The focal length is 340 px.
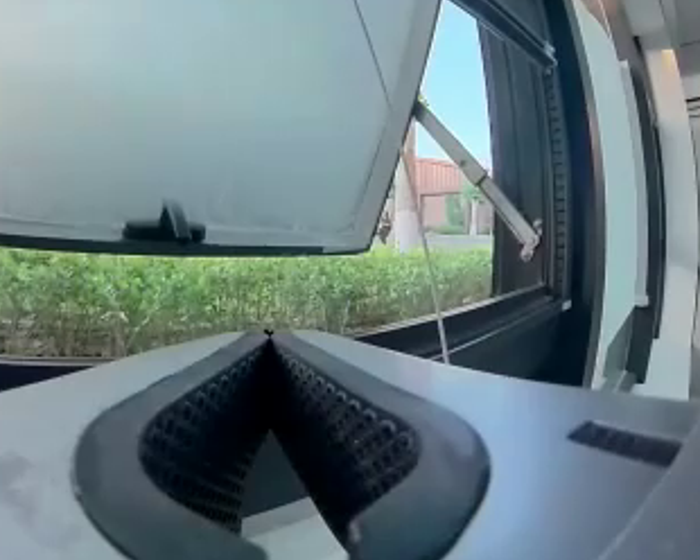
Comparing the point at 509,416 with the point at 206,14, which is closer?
the point at 509,416

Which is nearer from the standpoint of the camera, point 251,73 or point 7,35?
point 7,35

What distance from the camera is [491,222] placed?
53.0 centimetres

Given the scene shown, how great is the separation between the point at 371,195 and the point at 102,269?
865mm

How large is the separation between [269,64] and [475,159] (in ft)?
1.135

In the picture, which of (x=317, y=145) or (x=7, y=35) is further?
(x=317, y=145)

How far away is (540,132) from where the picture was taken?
1.375 feet

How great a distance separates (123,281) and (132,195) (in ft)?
2.228

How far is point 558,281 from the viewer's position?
0.434 m

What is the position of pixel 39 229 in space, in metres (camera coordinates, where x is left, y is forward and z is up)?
(0.396, 0.328, 0.038)

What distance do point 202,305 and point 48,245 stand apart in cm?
76.0

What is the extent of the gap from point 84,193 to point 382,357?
445 millimetres

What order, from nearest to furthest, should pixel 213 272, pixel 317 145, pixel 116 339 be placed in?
pixel 317 145, pixel 116 339, pixel 213 272

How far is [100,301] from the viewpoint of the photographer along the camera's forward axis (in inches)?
34.98

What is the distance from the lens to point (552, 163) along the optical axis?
0.417 meters

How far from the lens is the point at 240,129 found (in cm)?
43.6

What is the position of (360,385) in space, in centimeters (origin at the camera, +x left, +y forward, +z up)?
(-0.3, 8.6, -2.5)

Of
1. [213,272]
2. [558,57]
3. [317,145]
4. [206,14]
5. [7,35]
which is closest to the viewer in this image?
[7,35]

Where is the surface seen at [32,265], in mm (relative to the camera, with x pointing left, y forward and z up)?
(943, 777, -28)

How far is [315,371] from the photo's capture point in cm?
9.4

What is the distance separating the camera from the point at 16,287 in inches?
30.44

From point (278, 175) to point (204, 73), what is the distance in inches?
7.90

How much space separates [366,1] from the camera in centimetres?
43.7
